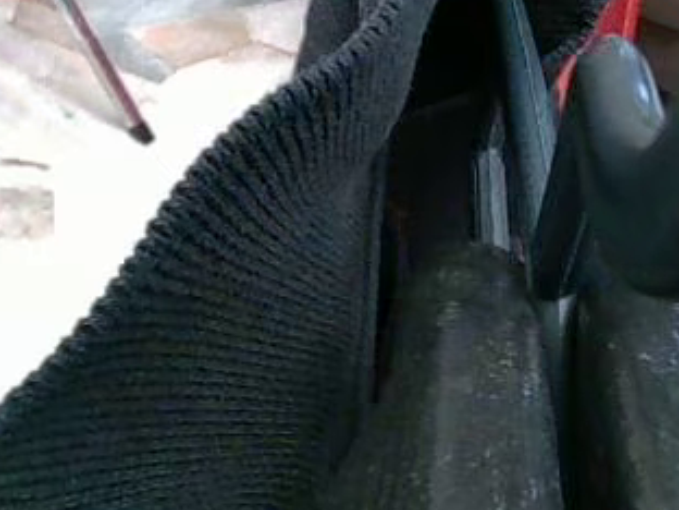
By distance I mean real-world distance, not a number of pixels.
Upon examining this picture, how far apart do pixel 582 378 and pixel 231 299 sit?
0.111 feet

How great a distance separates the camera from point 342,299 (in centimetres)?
9.2

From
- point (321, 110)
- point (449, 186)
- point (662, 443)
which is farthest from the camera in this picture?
point (449, 186)

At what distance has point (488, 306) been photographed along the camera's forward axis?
0.226ft

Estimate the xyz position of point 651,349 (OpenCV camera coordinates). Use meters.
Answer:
(0.023, 0.007, 0.062)

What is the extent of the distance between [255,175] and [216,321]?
1.5cm

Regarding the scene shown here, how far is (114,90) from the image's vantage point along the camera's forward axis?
4.198 feet

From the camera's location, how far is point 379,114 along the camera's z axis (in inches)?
3.39

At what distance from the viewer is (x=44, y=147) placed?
1.300 metres

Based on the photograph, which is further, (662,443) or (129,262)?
(129,262)

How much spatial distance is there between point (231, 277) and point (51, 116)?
133.9 centimetres

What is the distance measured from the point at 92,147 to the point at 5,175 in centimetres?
11.8

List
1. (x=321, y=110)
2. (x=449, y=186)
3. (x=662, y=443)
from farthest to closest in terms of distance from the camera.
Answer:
(x=449, y=186) > (x=321, y=110) > (x=662, y=443)

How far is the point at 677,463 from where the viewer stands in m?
0.054

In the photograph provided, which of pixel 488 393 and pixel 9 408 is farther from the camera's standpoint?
pixel 9 408

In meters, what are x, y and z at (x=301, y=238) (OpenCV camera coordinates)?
(-0.003, -0.002, 0.085)

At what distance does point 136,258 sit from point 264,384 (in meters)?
0.019

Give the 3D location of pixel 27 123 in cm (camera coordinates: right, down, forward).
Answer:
(-43.6, -19.0, 133.2)

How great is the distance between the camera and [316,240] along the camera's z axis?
0.283 ft

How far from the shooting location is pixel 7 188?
1.240 metres

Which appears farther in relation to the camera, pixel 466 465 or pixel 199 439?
pixel 199 439

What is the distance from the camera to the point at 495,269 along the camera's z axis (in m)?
0.073
